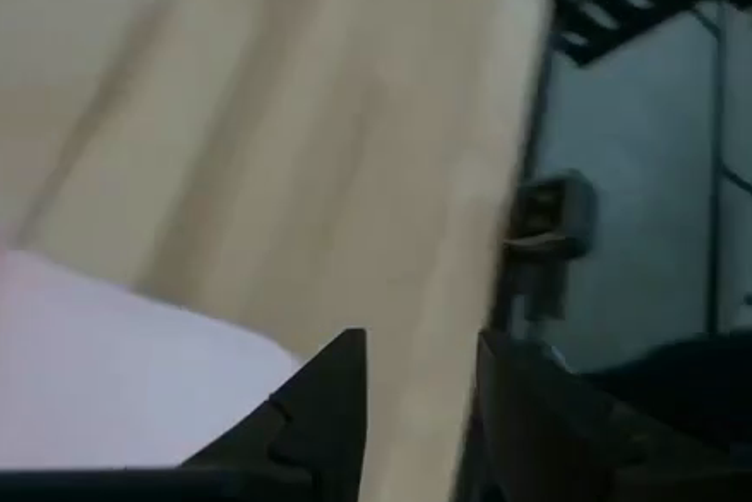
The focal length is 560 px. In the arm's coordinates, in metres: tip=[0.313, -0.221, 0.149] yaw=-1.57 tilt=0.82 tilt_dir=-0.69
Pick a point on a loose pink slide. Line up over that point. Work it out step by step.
Loose pink slide: pixel (168, 352)
Where the gripper would land: (220, 381)
Offset right in the picture ≈ -0.020 m
Offset up in the picture ≈ 0.010 m
Picture right, in the arm's axes = (cos(yaw), sin(yaw)) = (cos(-1.57), sin(-1.57)) = (0.001, -1.000)
Picture up, in the arm's axes = (-sin(yaw), cos(yaw)) = (1.000, 0.001)
Move = offset right * picture right + offset up * picture up = -0.020 * (0.001, -1.000) + 0.010 * (1.000, 0.001) = (0.010, 0.020) m
New position = tip + move = (0.313, -0.221) + (0.010, 0.020) = (0.323, -0.201) m
Distance to move = sqrt(0.010^2 + 0.020^2) = 0.022 m
Lined up already (within 0.02 m)? 0.022 >= 0.02, so no
